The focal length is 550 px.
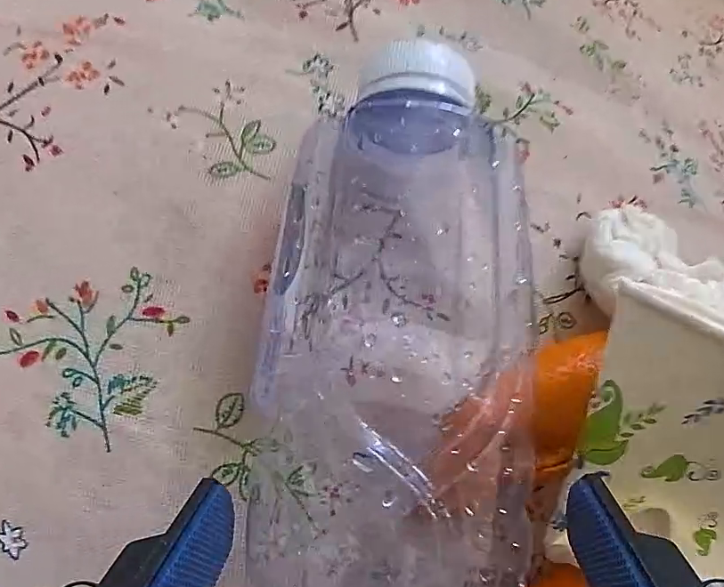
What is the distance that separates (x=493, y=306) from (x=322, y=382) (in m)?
0.04

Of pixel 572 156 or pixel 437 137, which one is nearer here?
pixel 437 137

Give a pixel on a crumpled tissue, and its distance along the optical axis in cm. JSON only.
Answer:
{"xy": [658, 267], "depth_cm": 15.7}

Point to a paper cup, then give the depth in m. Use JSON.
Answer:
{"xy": [714, 417], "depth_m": 0.109}

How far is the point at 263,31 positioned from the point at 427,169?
8.7cm

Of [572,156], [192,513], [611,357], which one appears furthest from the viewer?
[572,156]

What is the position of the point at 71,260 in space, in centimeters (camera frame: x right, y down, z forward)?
(-7.7, -1.0, 13.1)

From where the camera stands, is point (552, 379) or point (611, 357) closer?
point (611, 357)

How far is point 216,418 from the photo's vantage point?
13.4 cm

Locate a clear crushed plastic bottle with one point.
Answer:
[391,436]

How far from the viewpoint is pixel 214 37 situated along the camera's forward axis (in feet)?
0.52

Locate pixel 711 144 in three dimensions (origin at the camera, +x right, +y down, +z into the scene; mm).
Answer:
(173, -80, 228)

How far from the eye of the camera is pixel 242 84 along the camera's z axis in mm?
157

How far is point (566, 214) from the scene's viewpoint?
0.602 ft

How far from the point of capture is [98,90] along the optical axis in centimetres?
14.3

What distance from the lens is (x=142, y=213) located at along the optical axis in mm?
140

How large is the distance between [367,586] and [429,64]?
0.12 metres

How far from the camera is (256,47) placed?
0.530 feet

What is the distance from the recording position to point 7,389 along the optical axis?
4.66 inches

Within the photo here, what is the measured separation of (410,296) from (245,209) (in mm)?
62
